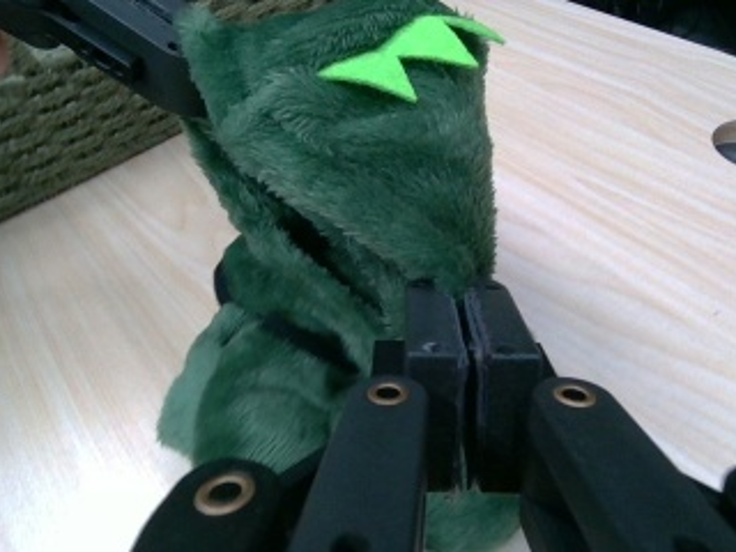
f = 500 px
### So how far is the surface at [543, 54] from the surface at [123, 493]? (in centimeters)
Straight line: 38.1cm.

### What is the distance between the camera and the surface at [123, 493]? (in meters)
Roughly 0.212m from the viewpoint.

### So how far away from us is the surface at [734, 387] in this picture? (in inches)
Roughly 7.8in from the viewpoint.

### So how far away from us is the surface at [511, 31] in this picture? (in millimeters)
Roughly 394mm from the viewpoint.

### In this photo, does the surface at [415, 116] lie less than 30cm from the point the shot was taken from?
yes

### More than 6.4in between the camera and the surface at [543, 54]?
yes

